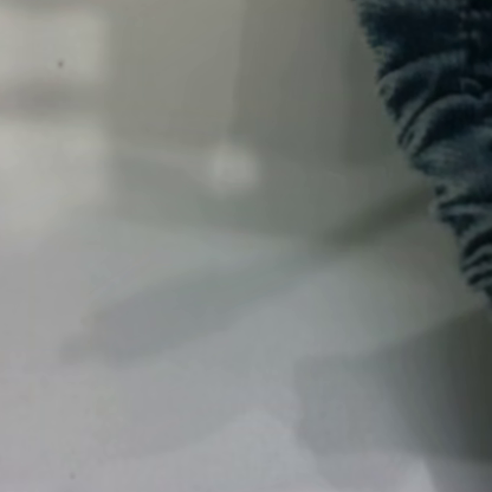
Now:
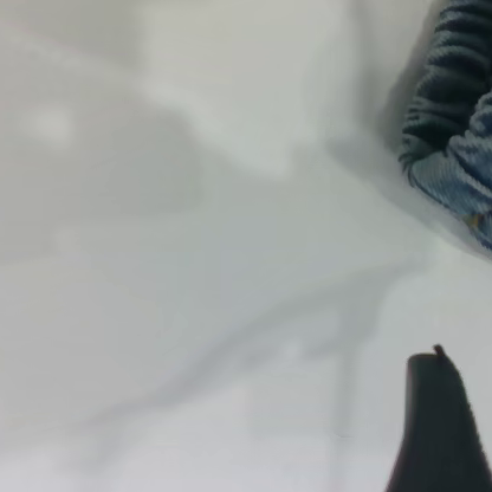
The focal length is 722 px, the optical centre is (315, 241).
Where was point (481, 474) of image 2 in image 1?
on the gripper
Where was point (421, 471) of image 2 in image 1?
on the gripper
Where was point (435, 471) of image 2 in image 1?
on the gripper
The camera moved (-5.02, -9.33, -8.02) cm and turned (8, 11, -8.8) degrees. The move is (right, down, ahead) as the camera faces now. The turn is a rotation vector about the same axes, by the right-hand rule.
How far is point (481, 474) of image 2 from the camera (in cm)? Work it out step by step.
In image 1: it moves with the camera, so can't triangulate
Depth ≈ 9.0 cm
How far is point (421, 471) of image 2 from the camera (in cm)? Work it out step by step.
In image 1: it moves with the camera, so can't triangulate
Depth ≈ 9.0 cm
